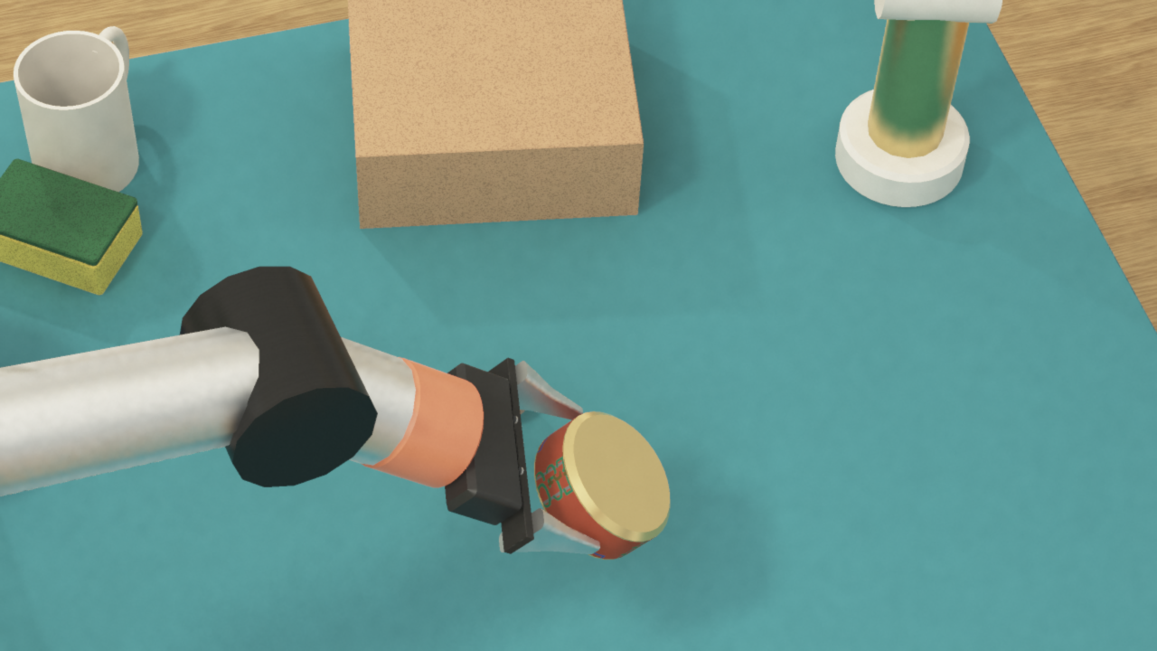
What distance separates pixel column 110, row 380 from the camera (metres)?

About 1.21 metres.

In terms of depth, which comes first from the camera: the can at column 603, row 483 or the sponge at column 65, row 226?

That would be the can.

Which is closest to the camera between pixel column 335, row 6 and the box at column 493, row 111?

The box at column 493, row 111, it seems.

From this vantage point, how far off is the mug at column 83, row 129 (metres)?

1.69 metres.

